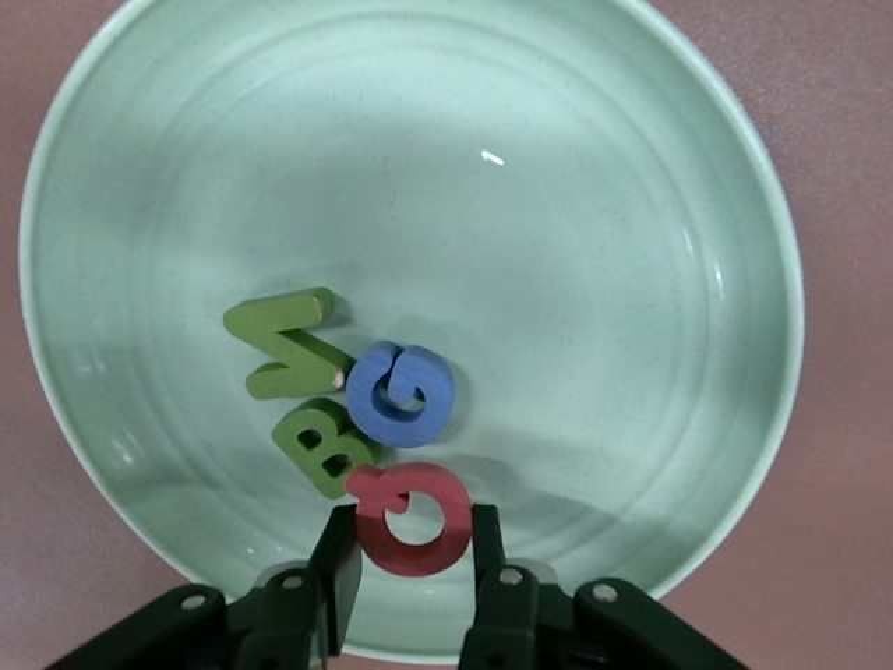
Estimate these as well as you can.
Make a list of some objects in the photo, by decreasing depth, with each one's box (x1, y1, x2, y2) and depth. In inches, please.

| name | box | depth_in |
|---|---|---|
| green letter | [272, 398, 381, 500] | 6.8 |
| green letter | [223, 288, 354, 399] | 6.2 |
| light green bowl | [21, 0, 804, 663] | 5.4 |

